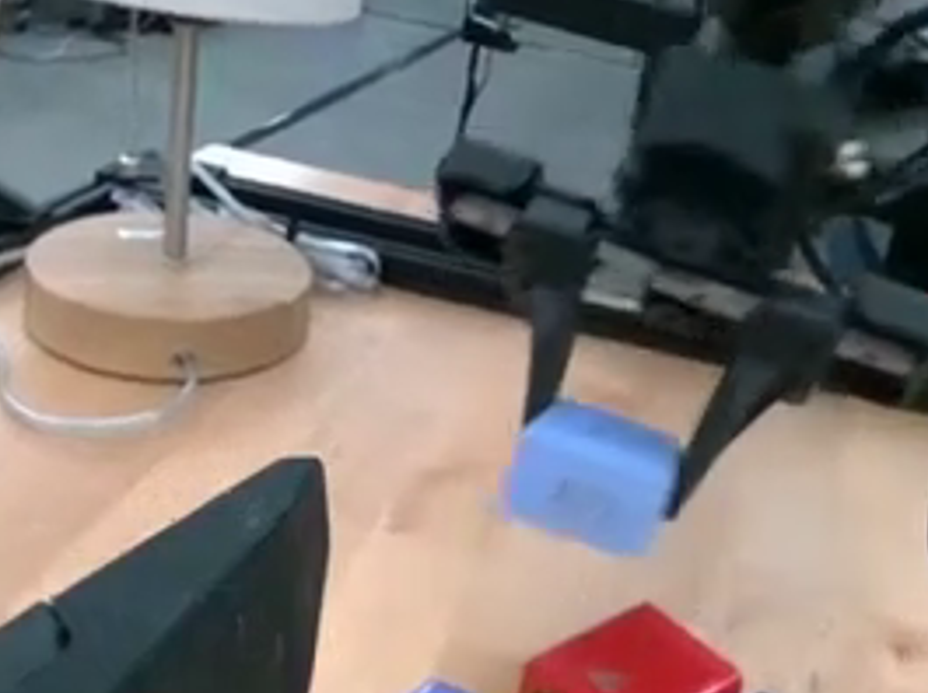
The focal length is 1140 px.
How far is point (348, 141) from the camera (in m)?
3.69
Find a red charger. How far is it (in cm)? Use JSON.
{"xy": [632, 673], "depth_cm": 35.0}
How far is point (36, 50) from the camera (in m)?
4.38
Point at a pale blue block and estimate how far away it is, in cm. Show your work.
Position in the image: (593, 470)
Opposite edges: (518, 450), (666, 503)
Size in pixels = √((666 - 518)² + (503 - 450)²) = 157 px
True size ≈ 4.7 cm
Distance = focal length × true size / size in pixels = 1140 × 4.7 / 157 = 34.1 cm
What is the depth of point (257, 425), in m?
0.50
